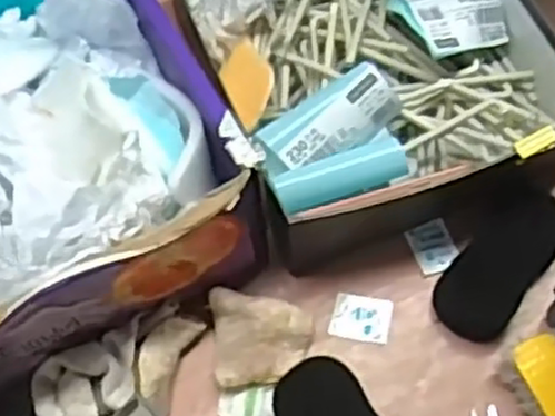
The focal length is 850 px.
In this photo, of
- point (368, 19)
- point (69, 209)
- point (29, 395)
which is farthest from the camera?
point (368, 19)

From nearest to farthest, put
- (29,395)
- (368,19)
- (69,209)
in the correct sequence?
(69,209) → (29,395) → (368,19)

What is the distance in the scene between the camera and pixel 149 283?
2.003 feet

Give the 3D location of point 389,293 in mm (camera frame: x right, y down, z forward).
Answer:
(89, 67, 672)

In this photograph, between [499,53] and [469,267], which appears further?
[499,53]

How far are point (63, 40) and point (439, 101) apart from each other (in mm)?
300

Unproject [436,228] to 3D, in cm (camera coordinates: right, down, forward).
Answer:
(13.1, 1.7, 69.7)

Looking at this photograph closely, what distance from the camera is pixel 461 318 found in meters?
0.659

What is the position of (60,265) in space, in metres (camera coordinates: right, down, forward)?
(-0.146, 0.039, 0.574)

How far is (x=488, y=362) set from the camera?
64.3 cm

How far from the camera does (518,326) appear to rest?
65.4cm

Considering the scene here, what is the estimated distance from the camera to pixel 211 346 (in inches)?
25.78

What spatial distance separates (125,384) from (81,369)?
1.34 inches

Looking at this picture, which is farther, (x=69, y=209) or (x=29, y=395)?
(x=29, y=395)

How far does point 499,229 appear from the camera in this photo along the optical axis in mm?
655

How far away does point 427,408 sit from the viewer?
631 millimetres

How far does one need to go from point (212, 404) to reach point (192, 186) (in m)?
0.172

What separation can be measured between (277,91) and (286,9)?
2.91 inches

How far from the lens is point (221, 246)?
62.1 centimetres

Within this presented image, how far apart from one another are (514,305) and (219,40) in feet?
1.079

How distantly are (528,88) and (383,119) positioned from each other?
0.140m

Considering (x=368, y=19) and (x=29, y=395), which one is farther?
(x=368, y=19)

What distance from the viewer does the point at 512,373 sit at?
24.53 inches
